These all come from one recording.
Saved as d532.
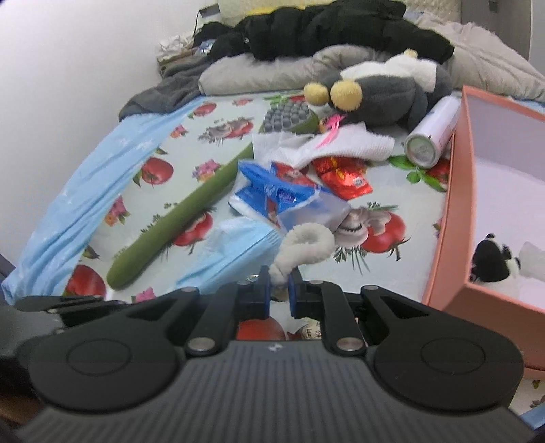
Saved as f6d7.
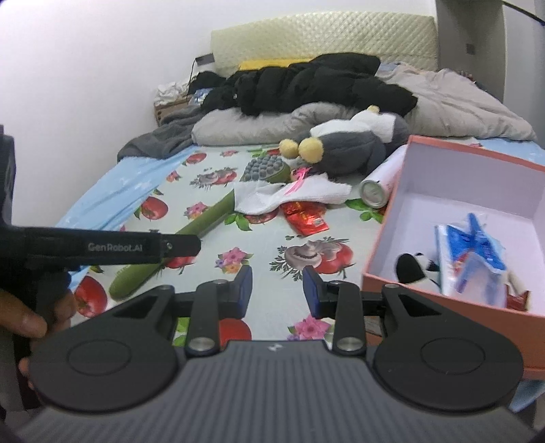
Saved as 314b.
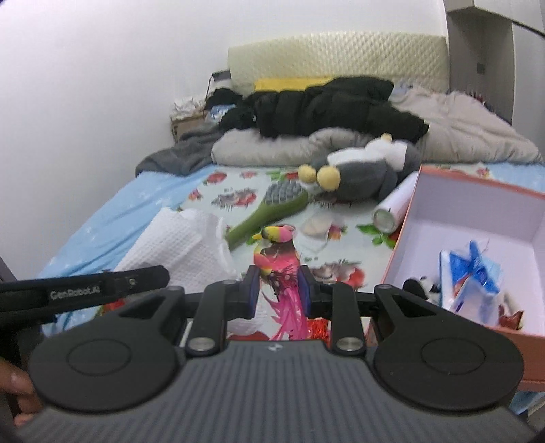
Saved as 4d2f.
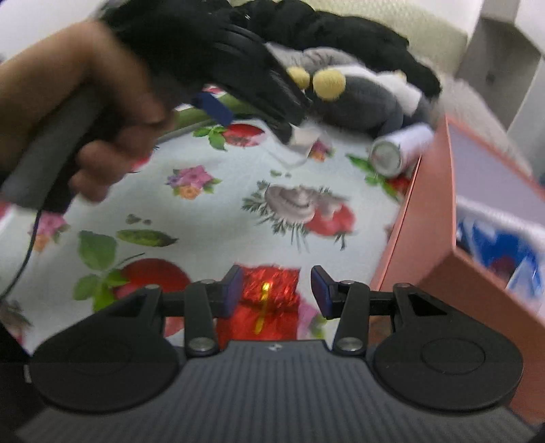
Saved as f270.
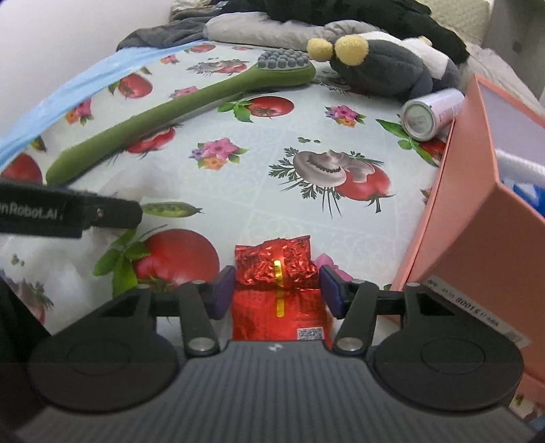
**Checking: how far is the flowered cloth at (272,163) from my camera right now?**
approx. 260 mm

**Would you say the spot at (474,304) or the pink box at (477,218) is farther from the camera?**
the spot at (474,304)

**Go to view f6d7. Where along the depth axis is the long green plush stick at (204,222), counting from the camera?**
approx. 463 mm

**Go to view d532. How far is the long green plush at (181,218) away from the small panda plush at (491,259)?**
approx. 365 mm

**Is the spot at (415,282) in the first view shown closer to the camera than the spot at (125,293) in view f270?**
no

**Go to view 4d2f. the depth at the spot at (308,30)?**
approx. 583 mm

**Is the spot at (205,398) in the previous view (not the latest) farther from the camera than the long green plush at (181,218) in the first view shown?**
no

